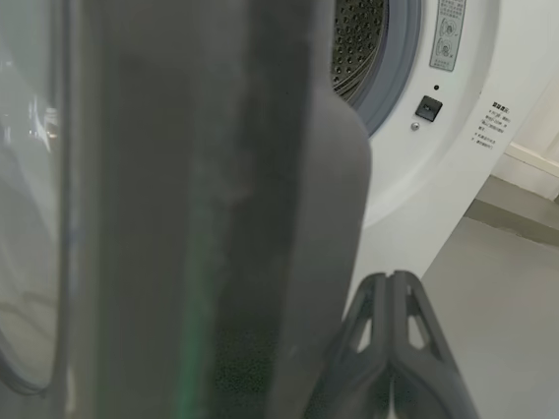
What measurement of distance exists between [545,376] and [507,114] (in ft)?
2.337

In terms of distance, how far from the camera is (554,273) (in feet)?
4.131

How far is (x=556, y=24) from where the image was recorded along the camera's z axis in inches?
14.64

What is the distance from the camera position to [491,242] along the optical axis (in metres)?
1.288

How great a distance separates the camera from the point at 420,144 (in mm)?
458

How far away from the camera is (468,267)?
44.44 inches

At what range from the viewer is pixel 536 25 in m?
0.374

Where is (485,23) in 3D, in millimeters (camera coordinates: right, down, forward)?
(173, -160, 385)

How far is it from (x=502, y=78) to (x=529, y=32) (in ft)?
0.146

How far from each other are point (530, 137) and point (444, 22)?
1.115m

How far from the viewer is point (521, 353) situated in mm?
922

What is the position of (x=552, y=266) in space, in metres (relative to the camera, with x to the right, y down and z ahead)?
(0.793, 0.173, 1.297)

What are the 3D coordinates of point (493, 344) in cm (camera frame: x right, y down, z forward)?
(42.4, 27.7, 91.5)

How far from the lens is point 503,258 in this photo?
4.030ft

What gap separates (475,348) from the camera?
88.6 cm
